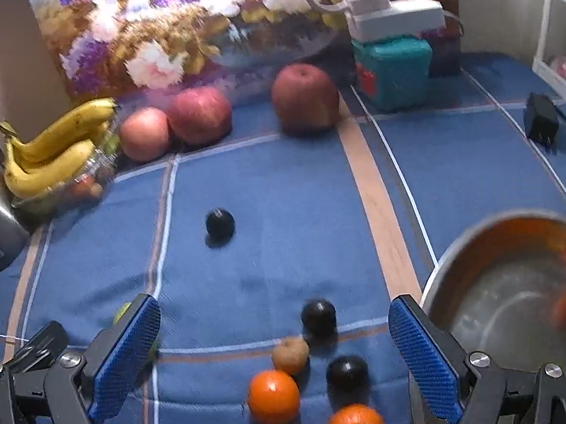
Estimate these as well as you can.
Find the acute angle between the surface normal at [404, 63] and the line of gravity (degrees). 89°
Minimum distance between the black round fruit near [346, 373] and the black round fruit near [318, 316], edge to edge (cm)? 2 cm
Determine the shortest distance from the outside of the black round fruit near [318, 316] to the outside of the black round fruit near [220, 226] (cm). 10 cm
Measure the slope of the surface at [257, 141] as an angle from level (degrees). 0°
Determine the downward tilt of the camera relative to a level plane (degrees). 52°
